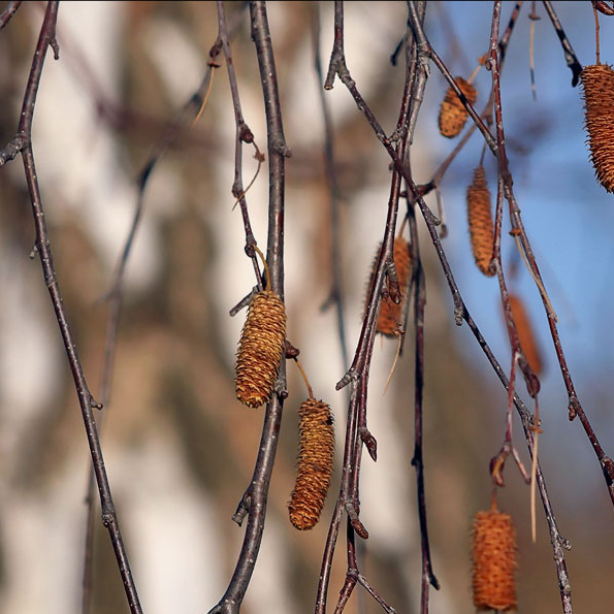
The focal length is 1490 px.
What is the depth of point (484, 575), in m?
0.291
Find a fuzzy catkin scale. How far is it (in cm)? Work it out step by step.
Position in the image: (312, 464)
Edges: (304, 529), (320, 399)
Apparent size = sqrt((320 - 304)**2 + (529 - 399)**2) = 131 px
True size ~ 2.7 cm
Depth = focal length * true size / apparent size = 1490 * 2.7 / 131 = 30.7 cm
